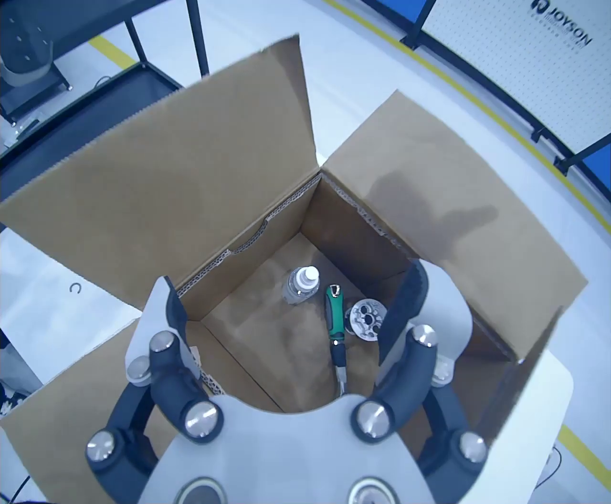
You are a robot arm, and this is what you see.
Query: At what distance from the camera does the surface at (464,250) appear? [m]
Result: about 0.241 metres
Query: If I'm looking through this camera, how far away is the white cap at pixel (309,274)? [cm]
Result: about 23.9 centimetres
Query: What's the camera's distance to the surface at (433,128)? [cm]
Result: about 25.5 centimetres
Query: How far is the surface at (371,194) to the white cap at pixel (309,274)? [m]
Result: about 0.112 metres
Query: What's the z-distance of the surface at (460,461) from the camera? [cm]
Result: about 5.5 centimetres
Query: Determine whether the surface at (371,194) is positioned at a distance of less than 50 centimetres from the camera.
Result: yes
